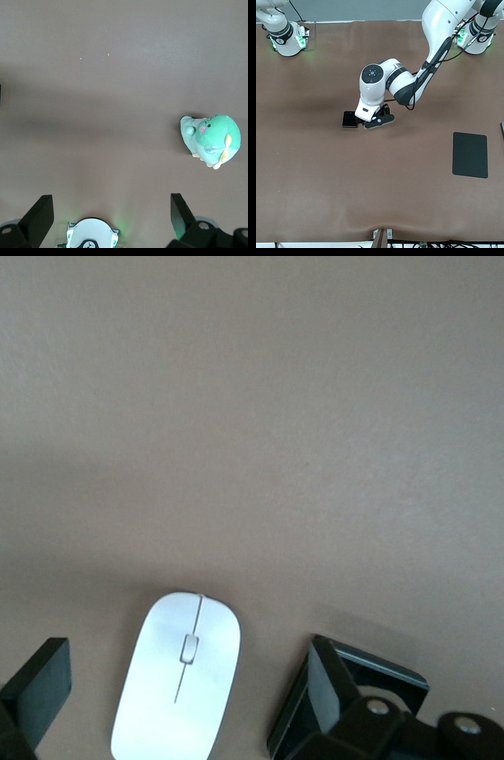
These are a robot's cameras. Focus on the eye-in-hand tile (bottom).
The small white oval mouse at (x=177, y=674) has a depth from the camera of 0.213 meters.
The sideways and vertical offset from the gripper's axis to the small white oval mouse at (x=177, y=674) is 0.009 meters to the left and 0.027 meters down.
